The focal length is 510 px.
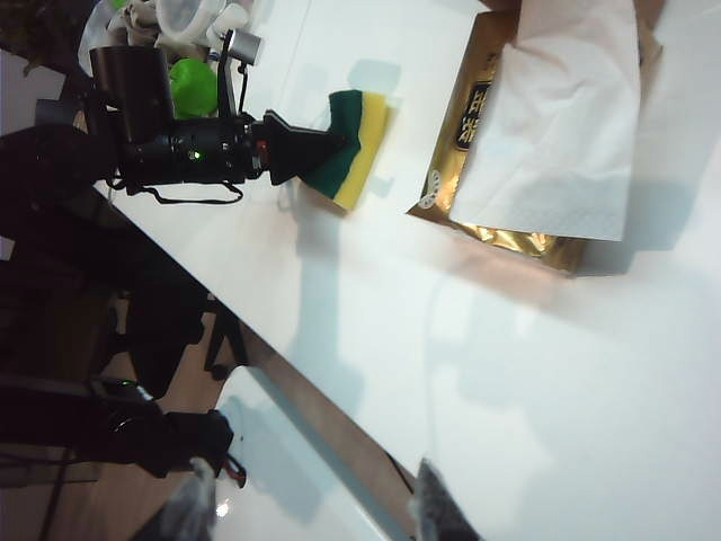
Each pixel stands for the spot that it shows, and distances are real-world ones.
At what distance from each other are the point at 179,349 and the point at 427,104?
1646 millimetres

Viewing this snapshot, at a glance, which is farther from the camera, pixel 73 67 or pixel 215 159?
pixel 73 67

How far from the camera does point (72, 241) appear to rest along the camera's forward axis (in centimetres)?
161.4

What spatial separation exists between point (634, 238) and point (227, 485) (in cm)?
46.5

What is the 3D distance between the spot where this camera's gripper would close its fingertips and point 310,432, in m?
0.417

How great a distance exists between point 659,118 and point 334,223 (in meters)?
0.289

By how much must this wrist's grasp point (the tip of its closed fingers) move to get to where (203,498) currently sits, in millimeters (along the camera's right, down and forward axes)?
(-19, 2, -8)

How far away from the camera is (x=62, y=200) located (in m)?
0.408

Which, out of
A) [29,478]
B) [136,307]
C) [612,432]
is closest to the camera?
[612,432]

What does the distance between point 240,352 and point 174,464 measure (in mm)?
1610

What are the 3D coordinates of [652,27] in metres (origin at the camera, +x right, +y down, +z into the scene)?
(0.160, -0.135, 0.287)

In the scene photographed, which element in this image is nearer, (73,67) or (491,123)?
(491,123)

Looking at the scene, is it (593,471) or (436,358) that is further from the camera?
(436,358)

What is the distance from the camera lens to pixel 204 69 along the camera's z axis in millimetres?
775

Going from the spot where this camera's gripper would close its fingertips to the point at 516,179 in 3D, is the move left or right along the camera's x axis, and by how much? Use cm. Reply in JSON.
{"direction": "right", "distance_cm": 8.7}

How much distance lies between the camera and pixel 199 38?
78.7 centimetres

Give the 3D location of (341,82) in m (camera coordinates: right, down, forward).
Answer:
(-0.026, -0.193, 0.532)

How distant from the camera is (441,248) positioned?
0.380 metres

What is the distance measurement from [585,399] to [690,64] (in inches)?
7.30

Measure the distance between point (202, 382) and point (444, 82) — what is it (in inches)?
89.23

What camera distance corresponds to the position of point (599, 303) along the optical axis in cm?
28.2

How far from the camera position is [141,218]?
100.0 centimetres

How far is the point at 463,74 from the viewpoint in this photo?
1.018 feet

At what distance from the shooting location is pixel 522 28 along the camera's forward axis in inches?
10.79

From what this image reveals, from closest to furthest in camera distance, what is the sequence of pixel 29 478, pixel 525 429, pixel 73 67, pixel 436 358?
pixel 525 429, pixel 436 358, pixel 73 67, pixel 29 478

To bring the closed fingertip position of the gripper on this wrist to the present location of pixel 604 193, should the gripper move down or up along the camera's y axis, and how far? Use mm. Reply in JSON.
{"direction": "up", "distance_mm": 74}

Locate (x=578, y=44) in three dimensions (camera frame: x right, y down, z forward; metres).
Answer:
(0.104, -0.110, 0.252)
